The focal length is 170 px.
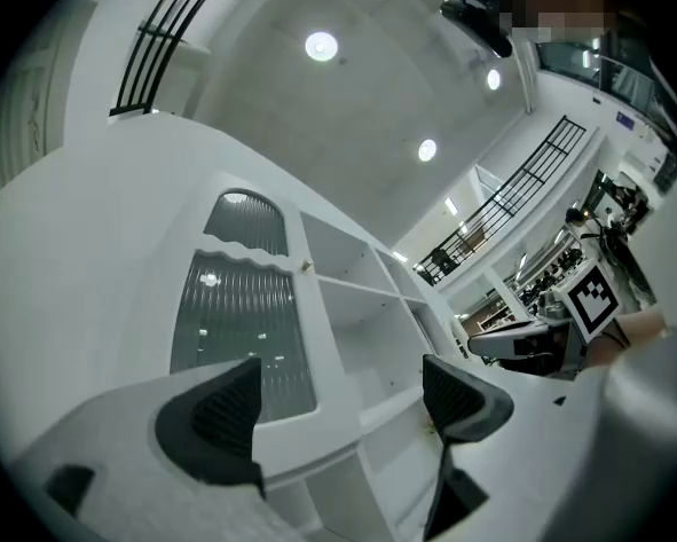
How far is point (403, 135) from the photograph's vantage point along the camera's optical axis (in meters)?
4.086

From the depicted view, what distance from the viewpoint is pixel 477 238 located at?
4.219 meters

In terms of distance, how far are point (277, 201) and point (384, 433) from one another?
85.2cm

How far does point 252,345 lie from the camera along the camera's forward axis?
0.204 metres

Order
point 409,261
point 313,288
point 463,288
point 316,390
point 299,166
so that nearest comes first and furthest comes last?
point 316,390 → point 313,288 → point 463,288 → point 299,166 → point 409,261

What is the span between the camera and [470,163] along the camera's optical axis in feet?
14.324

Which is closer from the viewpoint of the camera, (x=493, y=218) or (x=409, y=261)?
(x=493, y=218)

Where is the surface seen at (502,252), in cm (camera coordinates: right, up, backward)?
(385.5, 45.8, -312.1)

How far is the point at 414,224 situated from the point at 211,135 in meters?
6.401

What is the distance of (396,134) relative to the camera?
4056mm

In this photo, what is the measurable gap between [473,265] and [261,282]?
15.585ft

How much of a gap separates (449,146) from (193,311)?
681.9cm

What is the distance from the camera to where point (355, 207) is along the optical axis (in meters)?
5.765

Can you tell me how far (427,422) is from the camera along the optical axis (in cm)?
55.4

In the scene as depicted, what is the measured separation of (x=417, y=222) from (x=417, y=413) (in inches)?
267.50

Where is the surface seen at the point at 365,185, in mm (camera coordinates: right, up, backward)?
(869, 2777, -5202)

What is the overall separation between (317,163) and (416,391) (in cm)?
535.6

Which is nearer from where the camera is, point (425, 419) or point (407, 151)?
point (425, 419)

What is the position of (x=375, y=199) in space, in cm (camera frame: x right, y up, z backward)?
(125.0, 246.0, -564.5)

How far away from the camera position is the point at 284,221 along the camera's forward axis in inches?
17.77

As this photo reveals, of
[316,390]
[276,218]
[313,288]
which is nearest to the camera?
[316,390]

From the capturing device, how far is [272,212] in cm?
44.7

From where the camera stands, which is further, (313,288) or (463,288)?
(463,288)
